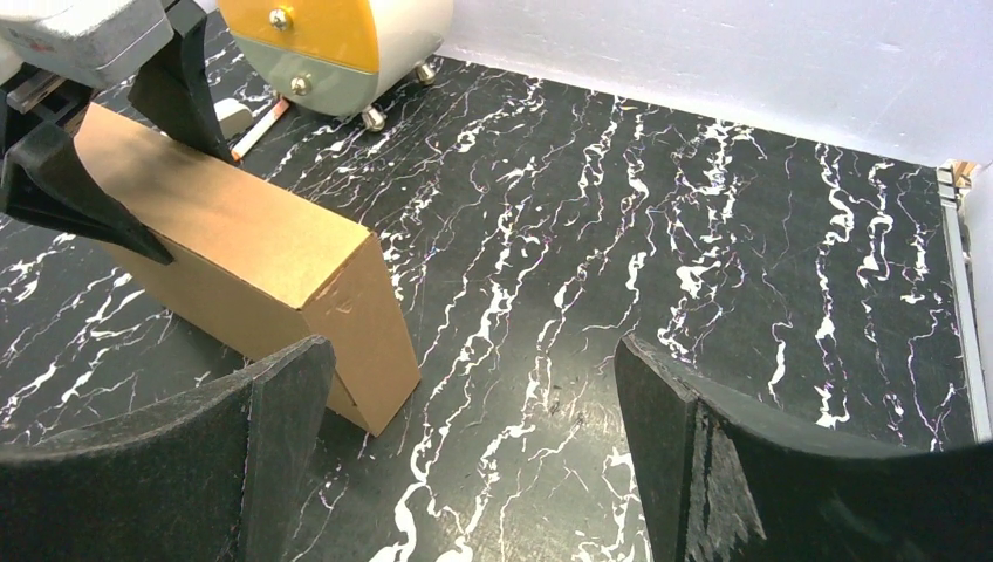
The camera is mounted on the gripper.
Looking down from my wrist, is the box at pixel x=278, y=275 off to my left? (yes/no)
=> Yes.
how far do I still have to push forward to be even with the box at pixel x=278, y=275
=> 9.5cm.
